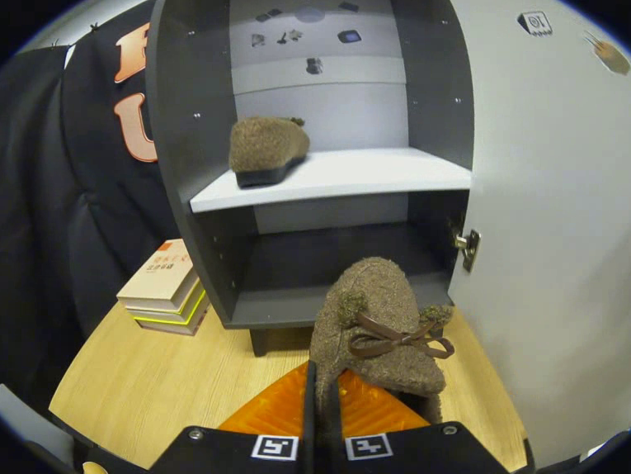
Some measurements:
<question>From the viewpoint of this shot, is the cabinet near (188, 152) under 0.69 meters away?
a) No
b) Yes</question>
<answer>b) Yes</answer>
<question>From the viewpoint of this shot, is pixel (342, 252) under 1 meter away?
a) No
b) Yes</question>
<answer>b) Yes</answer>
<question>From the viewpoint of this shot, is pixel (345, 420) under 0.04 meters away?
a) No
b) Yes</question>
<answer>a) No</answer>
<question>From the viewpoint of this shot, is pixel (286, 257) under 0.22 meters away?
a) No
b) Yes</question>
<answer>a) No</answer>
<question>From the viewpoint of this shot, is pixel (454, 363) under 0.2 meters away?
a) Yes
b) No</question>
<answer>b) No</answer>
